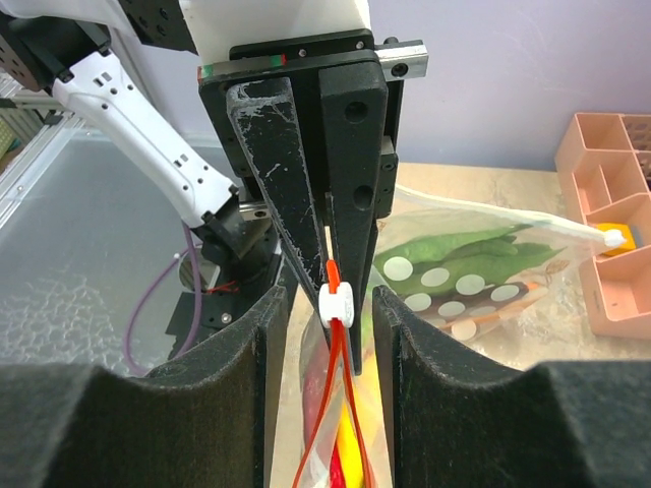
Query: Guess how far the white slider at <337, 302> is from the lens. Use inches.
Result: 6 in
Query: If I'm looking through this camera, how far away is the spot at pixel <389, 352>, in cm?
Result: 10 cm
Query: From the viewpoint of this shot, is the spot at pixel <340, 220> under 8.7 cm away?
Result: Nope
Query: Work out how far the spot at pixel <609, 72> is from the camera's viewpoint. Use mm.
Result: 559 mm
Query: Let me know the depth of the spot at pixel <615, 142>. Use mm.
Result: 581 mm
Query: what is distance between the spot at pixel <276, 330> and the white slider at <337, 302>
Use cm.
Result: 3 cm
